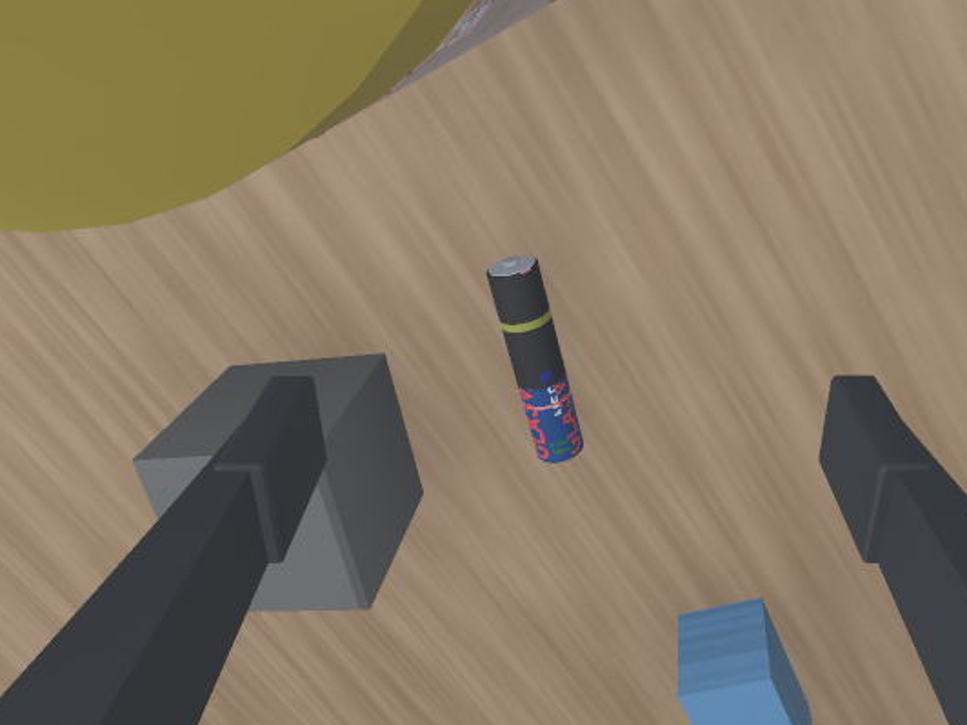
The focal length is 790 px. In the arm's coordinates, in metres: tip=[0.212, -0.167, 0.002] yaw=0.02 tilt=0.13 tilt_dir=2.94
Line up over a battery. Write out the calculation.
Battery: pixel (535, 357)
Spot straight below the gripper: (600, 296)
Error right in the image ≈ -0.012 m
Error up in the image ≈ -0.009 m
Image right, in the arm's axes = (cos(yaw), sin(yaw)) = (cos(0.02), sin(0.02)) = (1.000, 0.020)
Image up, in the arm's axes = (-sin(yaw), cos(yaw)) = (-0.020, 1.000)
Move = error right × image right + error up × image up = -0.012 × (1.000, 0.020) + (-0.009) × (-0.020, 1.000) = (-0.012, -0.009) m
Target = tip + move = (0.212, -0.167) + (-0.012, -0.009) = (0.200, -0.176) m
Distance to move = √((-0.012)² + (-0.009)²) = 0.015 m
Lined up before the move (within 0.02 m)? 0.015 < 0.02, so yes
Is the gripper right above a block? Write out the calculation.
Block: pixel (740, 684)
Spot straight below the gripper: (600, 296)
Error right in the image ≈ 0.032 m
Error up in the image ≈ -0.079 m
Image right, in the arm's axes = (cos(yaw), sin(yaw)) = (cos(0.02), sin(0.02)) = (1.000, 0.020)
Image up, in the arm's axes = (-sin(yaw), cos(yaw)) = (-0.020, 1.000)
Move = error right × image right + error up × image up = 0.032 × (1.000, 0.020) + (-0.079) × (-0.020, 1.000) = (0.034, -0.078) m
Target = tip + move = (0.212, -0.167) + (0.034, -0.078) = (0.246, -0.245) m
Distance to move = √(0.034² + (-0.078)²) = 0.085 m
Lined up (within 0.02 m)? 0.085 ≥ 0.02, so no
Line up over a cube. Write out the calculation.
Cube: pixel (346, 495)
Spot straight below the gripper: (600, 296)
Error right in the image ≈ -0.045 m
Error up in the image ≈ -0.029 m
Image right, in the arm's axes = (cos(yaw), sin(yaw)) = (cos(0.02), sin(0.02)) = (1.000, 0.020)
Image up, in the arm's axes = (-sin(yaw), cos(yaw)) = (-0.020, 1.000)
Move = error right × image right + error up × image up = -0.045 × (1.000, 0.020) + (-0.029) × (-0.020, 1.000) = (-0.044, -0.030) m
Target = tip + move = (0.212, -0.167) + (-0.044, -0.030) = (0.168, -0.197) m
Distance to move = √((-0.044)² + (-0.030)²) = 0.053 m
Lined up before the move (within 0.02 m)? 0.053 ≥ 0.02, so no
